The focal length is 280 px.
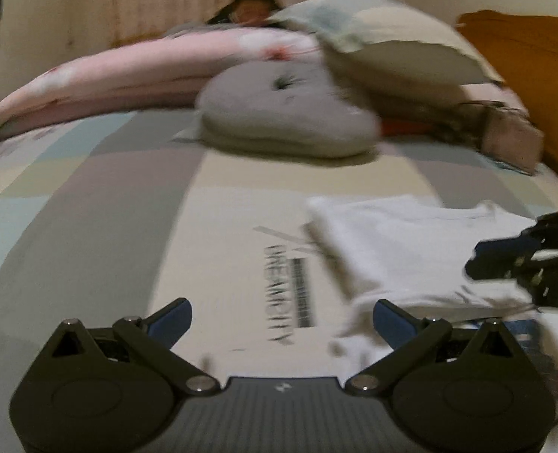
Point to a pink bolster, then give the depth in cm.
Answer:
(135, 72), 54.4 cm

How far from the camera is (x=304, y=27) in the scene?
24.30 inches

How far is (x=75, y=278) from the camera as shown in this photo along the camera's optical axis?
0.217 m

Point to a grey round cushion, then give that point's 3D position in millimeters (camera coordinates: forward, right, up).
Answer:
(285, 113), at (386, 10, 165)

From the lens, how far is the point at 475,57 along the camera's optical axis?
0.408 meters

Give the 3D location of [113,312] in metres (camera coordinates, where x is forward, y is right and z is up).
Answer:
(0.196, -0.139, -0.071)

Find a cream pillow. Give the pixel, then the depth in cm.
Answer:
[398,45], 39.0 cm

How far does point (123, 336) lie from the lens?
0.247 ft

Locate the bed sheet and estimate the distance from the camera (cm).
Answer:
[98, 215], 29.3 cm

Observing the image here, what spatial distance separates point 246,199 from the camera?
1.080 feet

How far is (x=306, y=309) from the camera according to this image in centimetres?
21.9

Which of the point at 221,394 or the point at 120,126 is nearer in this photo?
the point at 221,394

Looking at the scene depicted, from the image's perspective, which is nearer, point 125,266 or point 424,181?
point 125,266

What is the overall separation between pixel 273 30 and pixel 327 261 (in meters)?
0.609

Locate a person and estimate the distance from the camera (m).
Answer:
(252, 5), 0.886 m

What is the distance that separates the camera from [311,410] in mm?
50

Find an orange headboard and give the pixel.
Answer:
(540, 80)

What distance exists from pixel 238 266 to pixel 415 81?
1.972 feet

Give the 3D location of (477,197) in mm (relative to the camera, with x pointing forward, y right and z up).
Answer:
(380, 332, 51)

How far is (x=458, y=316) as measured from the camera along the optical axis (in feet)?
0.649

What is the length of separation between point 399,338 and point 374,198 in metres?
0.272

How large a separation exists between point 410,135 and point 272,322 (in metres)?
0.550

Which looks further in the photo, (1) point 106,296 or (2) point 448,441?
(1) point 106,296
